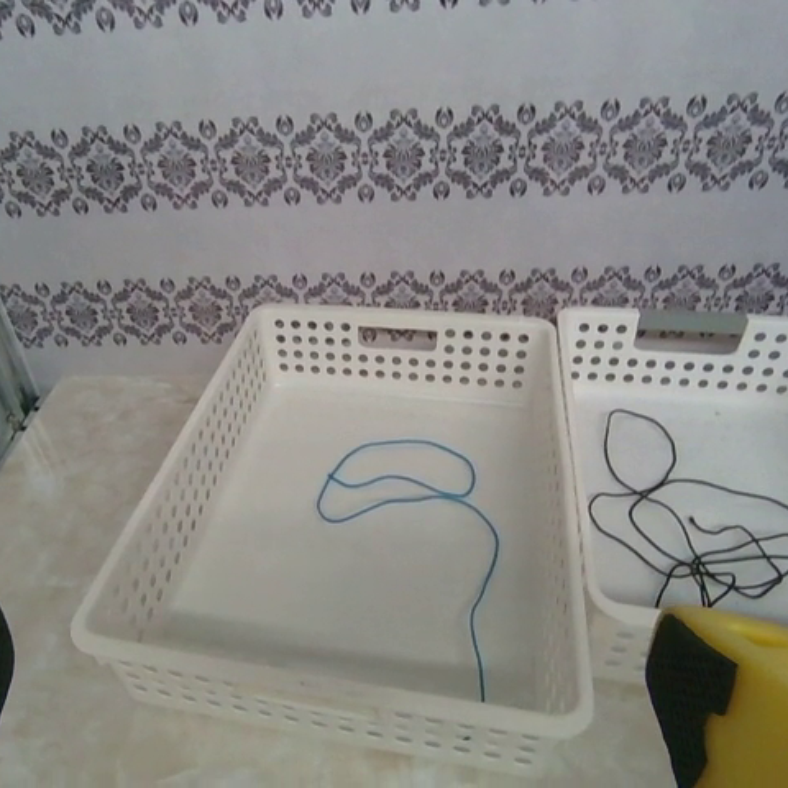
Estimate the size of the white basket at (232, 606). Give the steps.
Physical span ≈ 25.3 cm
Opposite edges: (149, 486), (579, 554)
Span in pixels = √((579 − 149)² + (554 − 486)²) = 435 px
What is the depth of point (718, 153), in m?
0.477
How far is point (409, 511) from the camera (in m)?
0.477
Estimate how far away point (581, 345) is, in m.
0.540
